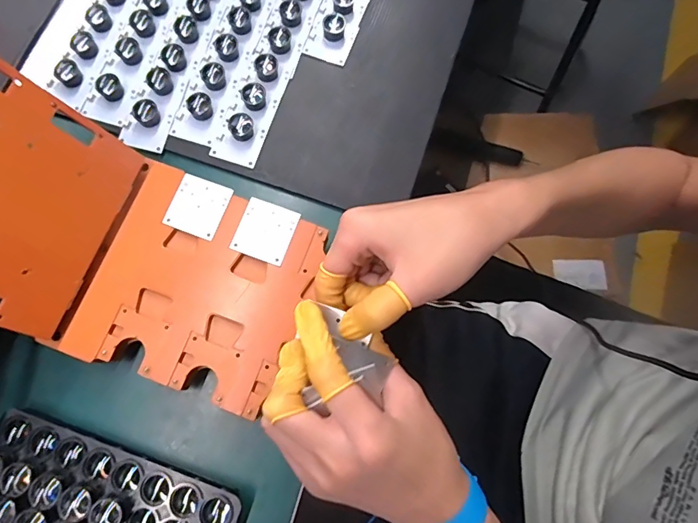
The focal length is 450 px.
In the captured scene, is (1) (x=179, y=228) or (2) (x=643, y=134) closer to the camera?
(1) (x=179, y=228)

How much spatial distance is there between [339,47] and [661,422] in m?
0.467

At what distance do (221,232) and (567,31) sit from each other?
1376 millimetres

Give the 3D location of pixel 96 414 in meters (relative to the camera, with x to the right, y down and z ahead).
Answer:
(-0.207, 0.125, 0.352)

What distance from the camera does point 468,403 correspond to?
0.525 metres

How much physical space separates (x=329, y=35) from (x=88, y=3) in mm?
252

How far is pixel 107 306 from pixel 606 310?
781 millimetres

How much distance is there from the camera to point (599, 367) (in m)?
0.499

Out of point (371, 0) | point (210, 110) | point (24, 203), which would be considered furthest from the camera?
point (371, 0)

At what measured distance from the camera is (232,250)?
0.357 m

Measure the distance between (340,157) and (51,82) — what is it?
287mm

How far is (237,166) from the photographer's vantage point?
0.410 meters

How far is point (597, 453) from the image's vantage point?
46.1 centimetres

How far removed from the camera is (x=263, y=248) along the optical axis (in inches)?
14.12

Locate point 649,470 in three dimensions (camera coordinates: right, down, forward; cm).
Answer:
(23.9, 16.8, 38.2)

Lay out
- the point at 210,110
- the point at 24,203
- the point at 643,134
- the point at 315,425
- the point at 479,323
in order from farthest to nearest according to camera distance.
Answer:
the point at 643,134 > the point at 479,323 > the point at 210,110 > the point at 24,203 > the point at 315,425

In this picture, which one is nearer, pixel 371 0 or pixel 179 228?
pixel 179 228

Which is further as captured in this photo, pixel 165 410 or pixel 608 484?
pixel 608 484

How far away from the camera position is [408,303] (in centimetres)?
25.4

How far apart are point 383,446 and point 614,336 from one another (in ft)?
1.360

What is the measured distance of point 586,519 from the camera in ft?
1.476

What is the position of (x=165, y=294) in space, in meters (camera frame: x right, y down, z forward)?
(-0.146, 0.026, 0.345)

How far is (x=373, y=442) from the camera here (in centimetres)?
22.8
